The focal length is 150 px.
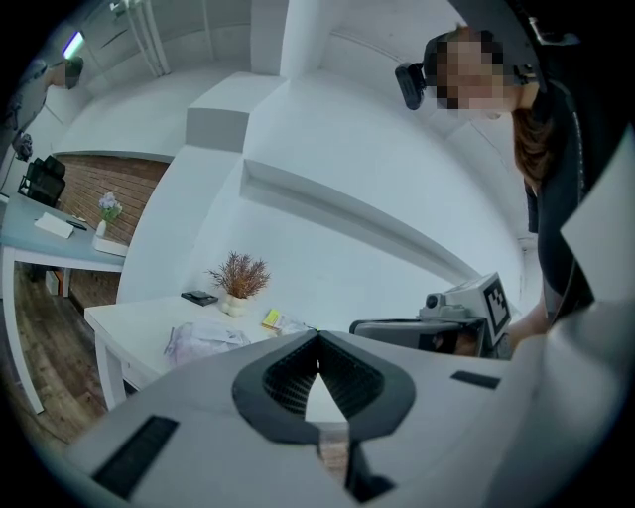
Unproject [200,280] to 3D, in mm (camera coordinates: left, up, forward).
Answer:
(588, -122, 645)

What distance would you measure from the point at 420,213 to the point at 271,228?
0.911 metres

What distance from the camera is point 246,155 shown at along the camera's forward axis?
0.658m

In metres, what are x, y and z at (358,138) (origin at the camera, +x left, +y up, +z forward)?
(-0.271, 0.764, 0.804)

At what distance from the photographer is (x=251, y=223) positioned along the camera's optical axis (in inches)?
30.58

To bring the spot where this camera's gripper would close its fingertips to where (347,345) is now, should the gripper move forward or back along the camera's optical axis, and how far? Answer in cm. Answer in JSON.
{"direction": "back", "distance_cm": 2.7}

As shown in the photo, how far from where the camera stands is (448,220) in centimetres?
87.7

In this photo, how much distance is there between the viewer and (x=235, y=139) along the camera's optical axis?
1.899 feet

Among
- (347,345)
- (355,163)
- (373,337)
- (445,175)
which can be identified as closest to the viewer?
(347,345)

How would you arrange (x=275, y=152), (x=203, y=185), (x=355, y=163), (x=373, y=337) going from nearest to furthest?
1. (x=373, y=337)
2. (x=203, y=185)
3. (x=275, y=152)
4. (x=355, y=163)

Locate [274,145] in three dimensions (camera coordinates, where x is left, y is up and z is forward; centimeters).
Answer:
(23.2, 60.7, 69.3)

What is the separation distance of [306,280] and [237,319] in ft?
1.286

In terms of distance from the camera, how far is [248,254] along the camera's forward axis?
2.480 ft

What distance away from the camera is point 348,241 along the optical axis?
34.17 inches

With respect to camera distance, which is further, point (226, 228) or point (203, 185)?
point (226, 228)

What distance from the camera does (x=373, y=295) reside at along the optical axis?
86.0cm

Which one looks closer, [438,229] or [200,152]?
[200,152]

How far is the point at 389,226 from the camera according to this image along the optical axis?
34.92 inches

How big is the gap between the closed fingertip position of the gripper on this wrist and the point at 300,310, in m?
0.710

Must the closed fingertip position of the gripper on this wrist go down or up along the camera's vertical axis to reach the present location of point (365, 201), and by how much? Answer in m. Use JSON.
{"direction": "up", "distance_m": 0.343}

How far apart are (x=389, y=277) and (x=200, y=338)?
37.72 inches

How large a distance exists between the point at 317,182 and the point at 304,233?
0.283 m

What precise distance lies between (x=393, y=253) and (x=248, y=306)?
0.924 meters

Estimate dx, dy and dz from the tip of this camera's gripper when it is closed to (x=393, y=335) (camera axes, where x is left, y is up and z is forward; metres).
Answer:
(-0.058, -0.015, 0.002)

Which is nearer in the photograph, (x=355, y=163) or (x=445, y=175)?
(x=355, y=163)

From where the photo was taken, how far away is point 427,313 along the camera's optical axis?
0.534ft

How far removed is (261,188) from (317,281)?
63.5 centimetres
